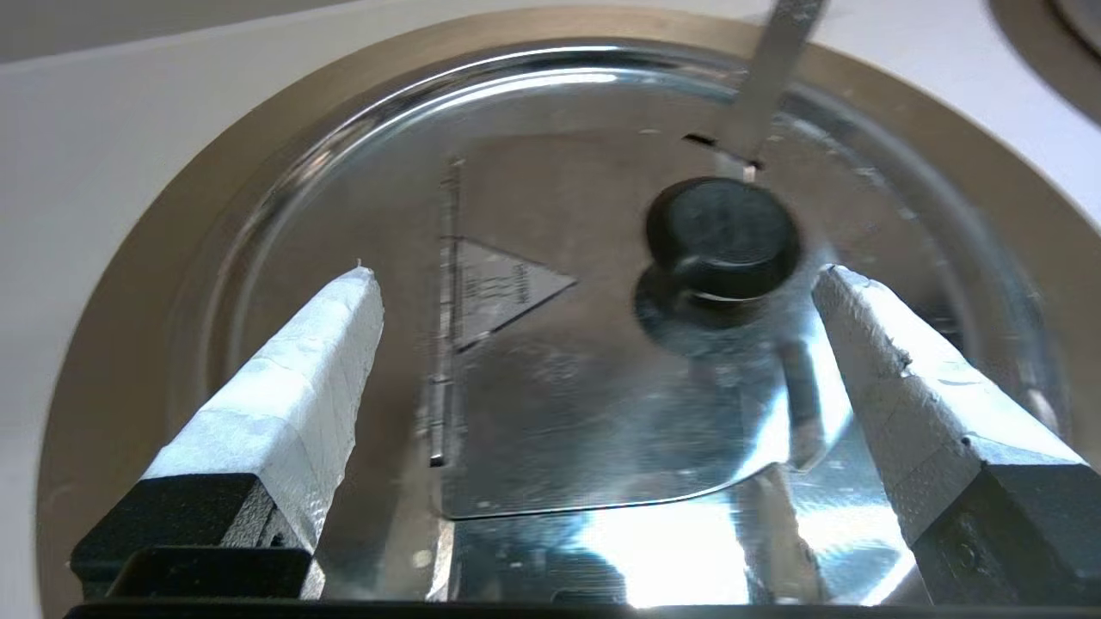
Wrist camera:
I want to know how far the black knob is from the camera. 0.149 metres
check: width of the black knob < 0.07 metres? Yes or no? yes
